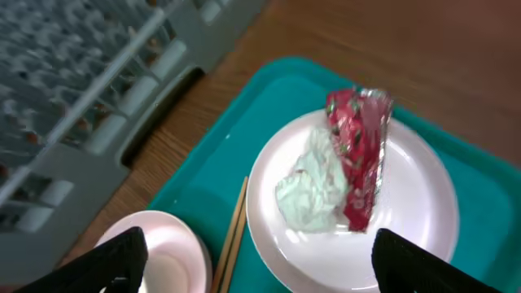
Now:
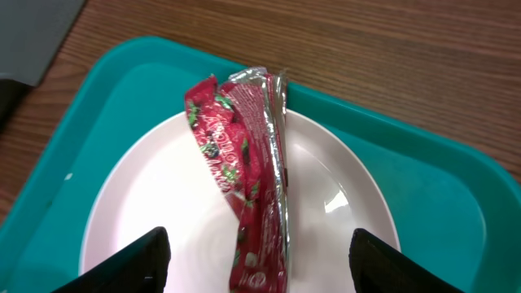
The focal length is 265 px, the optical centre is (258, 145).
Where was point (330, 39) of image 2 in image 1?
[418, 83]
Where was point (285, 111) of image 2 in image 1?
[388, 120]
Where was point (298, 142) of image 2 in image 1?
[391, 141]
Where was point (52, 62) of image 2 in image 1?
[219, 62]
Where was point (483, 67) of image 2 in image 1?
out of view
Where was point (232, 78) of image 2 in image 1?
[363, 95]
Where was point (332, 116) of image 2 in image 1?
[415, 130]
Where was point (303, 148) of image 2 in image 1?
[394, 145]
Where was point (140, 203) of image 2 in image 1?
[282, 159]
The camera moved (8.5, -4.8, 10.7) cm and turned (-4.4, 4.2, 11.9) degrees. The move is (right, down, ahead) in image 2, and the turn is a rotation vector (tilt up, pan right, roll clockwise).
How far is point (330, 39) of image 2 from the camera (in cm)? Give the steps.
In image 1: (418, 83)
Lens distortion: small
Corrected for the turn = (418, 83) rotated by (4.4, -4.2, -11.9) degrees = (379, 35)
Shift in x = 379 - 330 = 49 px
Pixels from centre = 379 - 258 = 121 px
Depth = (focal length · move right - pixels from centre · move ahead) / shift = (265 · 8.5 - 121 · 10.7) / 49 = (2252.5 - 1294.7) / 49 = 957.8 / 49 = 19.5 cm
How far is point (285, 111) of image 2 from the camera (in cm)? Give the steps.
In image 1: (388, 120)
Lens distortion: small
Corrected for the turn = (388, 120) rotated by (4.4, -4.2, -11.9) degrees = (357, 77)
Shift in x = 357 - 285 = 72 px
Pixels from centre = 357 - 258 = 99 px
Depth = (focal length · move right - pixels from centre · move ahead) / shift = (265 · 8.5 - 99 · 10.7) / 72 = (2252.5 - 1059.3) / 72 = 1193.2 / 72 = 16.6 cm
